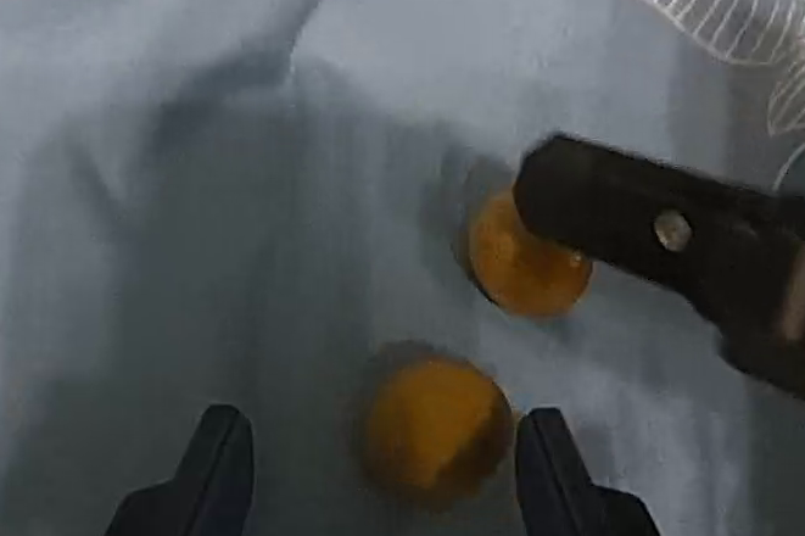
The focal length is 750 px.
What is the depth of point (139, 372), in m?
0.125
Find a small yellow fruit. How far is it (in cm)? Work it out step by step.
Position in the image: (519, 271)
Edge pixels: (472, 222), (571, 307)
Span in pixels = sqrt((571 - 472)^2 + (307 - 222)^2) = 130 px
True span: about 2.7 cm
Depth = focal length * true span / span in pixels = 750 * 2.7 / 130 = 15.6 cm
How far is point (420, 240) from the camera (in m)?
0.159
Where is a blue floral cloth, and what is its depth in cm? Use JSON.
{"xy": [5, 1], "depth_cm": 12.9}
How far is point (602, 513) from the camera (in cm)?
9.1
